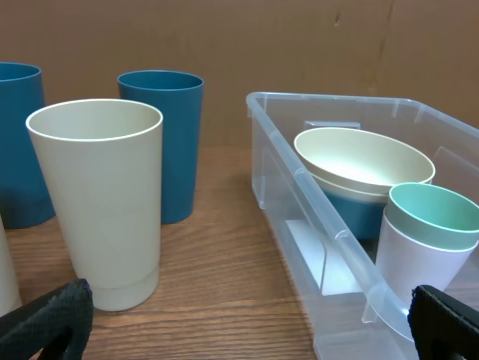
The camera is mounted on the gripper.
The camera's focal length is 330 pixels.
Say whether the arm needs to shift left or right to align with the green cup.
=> Right.
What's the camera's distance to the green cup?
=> 240 millimeters.
